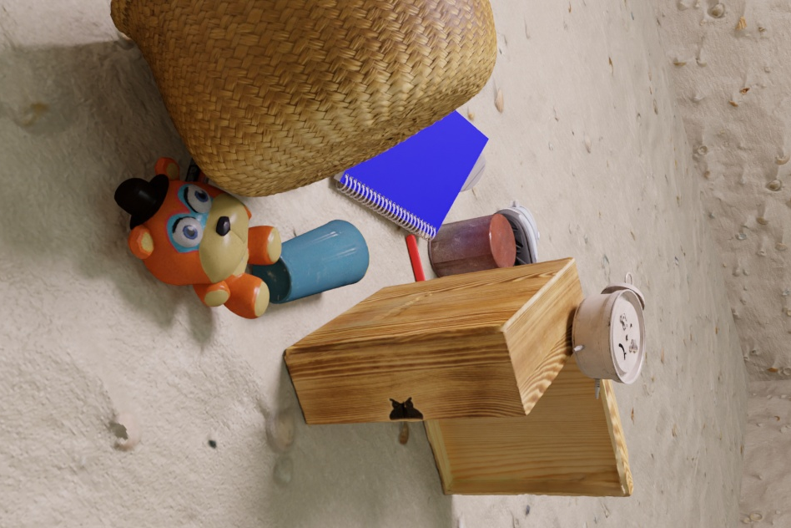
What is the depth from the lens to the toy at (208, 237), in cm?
70.6
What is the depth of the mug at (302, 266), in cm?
84.5
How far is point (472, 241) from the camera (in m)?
1.113
